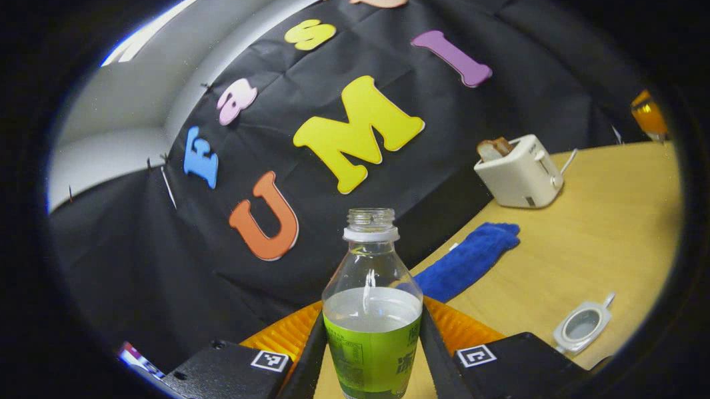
Q1. Which is farther from the spot the photo was taken from, the surface at (376, 96) or the surface at (267, 173)?
A1. the surface at (267, 173)

Q2. Looking at this photo, is the surface at (216, 253) or the surface at (485, 104) farther from where the picture was taken?
A2. the surface at (216, 253)

Q3. Would you say the surface at (225, 290) lies more than 1000 millimeters from where the camera is?
A3. no

Q4. Depth of the surface at (465, 245) from the viewer in millimetres?
A4. 444 millimeters

Q5. In this picture, how far from the camera is the surface at (271, 182) in millimetres?
A5. 633 millimeters

